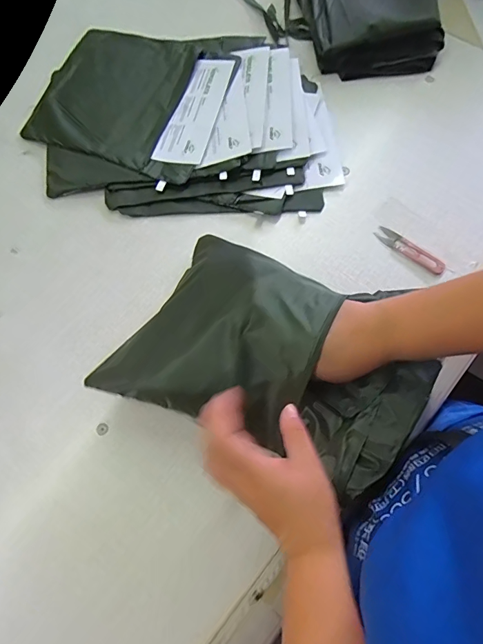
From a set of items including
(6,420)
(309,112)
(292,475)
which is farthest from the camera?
(309,112)

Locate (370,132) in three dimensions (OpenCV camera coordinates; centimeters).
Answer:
(20.1, -29.5, 62.4)

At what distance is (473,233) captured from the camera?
0.565m

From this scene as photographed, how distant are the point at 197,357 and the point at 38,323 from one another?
0.267 meters

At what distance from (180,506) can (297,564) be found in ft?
0.657

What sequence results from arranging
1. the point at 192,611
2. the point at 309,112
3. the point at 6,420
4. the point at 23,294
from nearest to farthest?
the point at 192,611 → the point at 6,420 → the point at 23,294 → the point at 309,112

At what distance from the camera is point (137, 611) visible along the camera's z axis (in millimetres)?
428

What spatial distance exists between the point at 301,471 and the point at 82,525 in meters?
0.284

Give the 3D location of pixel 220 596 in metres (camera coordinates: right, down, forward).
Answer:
(-0.022, 0.293, 0.429)

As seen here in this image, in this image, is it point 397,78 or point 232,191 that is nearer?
point 232,191

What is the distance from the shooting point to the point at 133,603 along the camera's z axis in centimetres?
43.0

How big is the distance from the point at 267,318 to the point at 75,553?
0.336 m

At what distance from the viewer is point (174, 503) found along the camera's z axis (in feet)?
1.503

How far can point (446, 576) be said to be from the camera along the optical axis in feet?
0.571

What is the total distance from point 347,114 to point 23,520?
0.707 metres

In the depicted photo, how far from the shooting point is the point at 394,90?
66.0 cm

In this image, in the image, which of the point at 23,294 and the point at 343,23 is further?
the point at 343,23

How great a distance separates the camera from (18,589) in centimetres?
43.4

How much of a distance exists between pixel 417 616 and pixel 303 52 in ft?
2.555

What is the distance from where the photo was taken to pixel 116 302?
0.546m

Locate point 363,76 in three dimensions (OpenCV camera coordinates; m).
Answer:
(0.205, -0.412, 0.672)

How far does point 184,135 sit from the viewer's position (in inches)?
24.47

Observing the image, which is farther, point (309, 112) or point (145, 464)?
point (309, 112)
